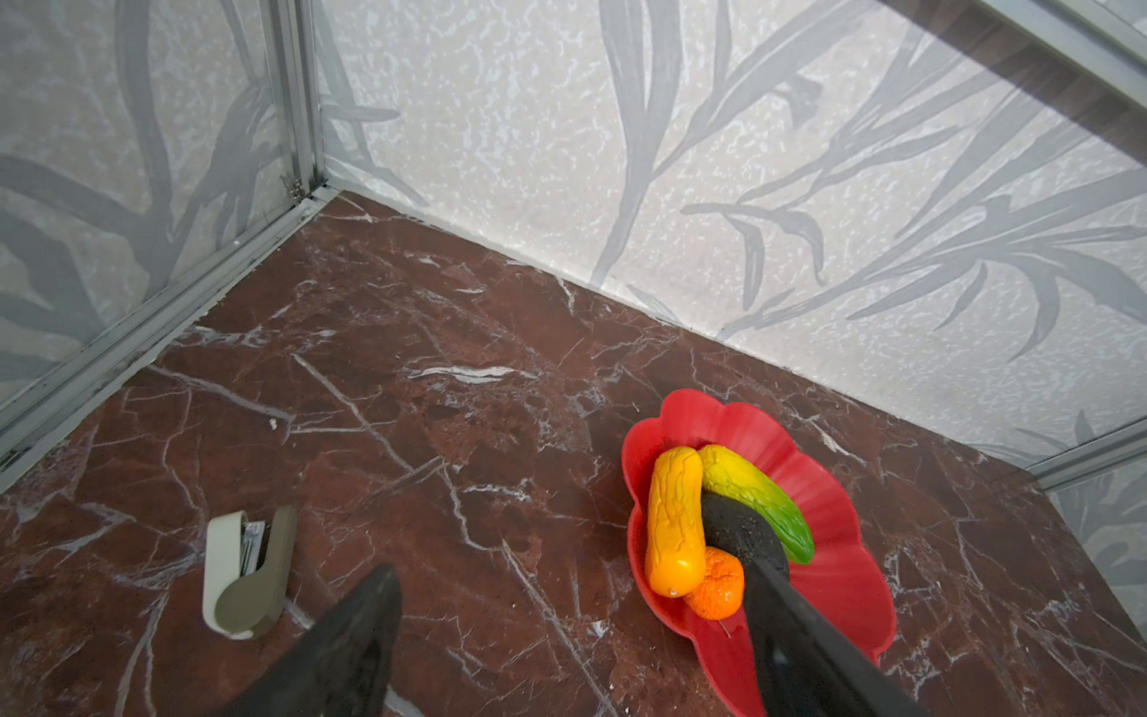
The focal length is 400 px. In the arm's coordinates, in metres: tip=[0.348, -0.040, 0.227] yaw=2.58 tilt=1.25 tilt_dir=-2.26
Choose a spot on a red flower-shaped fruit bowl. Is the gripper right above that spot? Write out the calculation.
Red flower-shaped fruit bowl: pixel (838, 581)
Where the gripper would land: (438, 699)
Gap right in the picture ≈ 0.330 m
Gap up in the picture ≈ 0.082 m
Picture right, in the arm's axes = (cos(yaw), sin(yaw)) = (cos(2.58), sin(2.58)) = (-0.846, 0.533)
Picture up, in the arm's axes = (-sin(yaw), cos(yaw)) = (-0.533, -0.846)
Move = gap right · picture right + gap up · picture up = 0.330 · (-0.846, 0.533) + 0.082 · (-0.533, -0.846) = (-0.323, 0.107) m
Goal = tip + move = (0.348, -0.040) + (-0.323, 0.107) = (0.025, 0.067) m
Distance to move = √((-0.323)² + 0.107²) = 0.340 m
Lined up (within 0.02 m)? 0.340 ≥ 0.02, so no
